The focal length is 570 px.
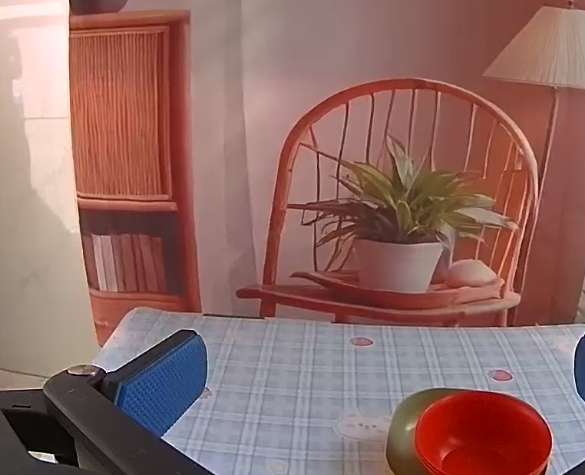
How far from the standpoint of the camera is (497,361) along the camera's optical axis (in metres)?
0.678

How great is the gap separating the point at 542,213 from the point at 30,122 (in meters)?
1.077

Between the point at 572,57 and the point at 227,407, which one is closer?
the point at 227,407

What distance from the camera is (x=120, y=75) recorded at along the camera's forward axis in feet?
2.679

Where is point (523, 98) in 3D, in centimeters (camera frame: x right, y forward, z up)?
(33.6, 78.0, 20.4)

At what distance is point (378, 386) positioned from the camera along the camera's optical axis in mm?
643

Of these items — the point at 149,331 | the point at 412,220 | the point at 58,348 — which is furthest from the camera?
the point at 58,348

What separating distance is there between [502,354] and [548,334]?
95mm

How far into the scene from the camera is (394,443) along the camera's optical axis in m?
0.477

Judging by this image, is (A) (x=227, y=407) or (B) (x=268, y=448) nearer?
(B) (x=268, y=448)

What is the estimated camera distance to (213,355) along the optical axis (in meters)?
0.698

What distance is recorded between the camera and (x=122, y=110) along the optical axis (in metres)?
0.836

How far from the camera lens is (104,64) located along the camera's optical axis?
0.813m

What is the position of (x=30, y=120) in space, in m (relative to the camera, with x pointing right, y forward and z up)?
(-0.604, 1.194, 0.250)

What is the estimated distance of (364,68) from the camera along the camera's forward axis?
0.786 metres

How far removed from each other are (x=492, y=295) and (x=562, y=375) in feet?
0.935

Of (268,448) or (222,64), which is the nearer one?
(268,448)

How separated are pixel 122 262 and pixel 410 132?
1.664 feet

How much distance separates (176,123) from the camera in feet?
2.744

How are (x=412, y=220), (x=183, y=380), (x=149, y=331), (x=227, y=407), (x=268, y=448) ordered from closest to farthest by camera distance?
1. (x=183, y=380)
2. (x=268, y=448)
3. (x=227, y=407)
4. (x=149, y=331)
5. (x=412, y=220)

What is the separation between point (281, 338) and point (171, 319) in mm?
159

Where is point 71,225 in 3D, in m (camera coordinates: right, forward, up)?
(-0.515, 1.267, 0.022)

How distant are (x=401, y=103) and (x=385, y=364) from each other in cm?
37.0
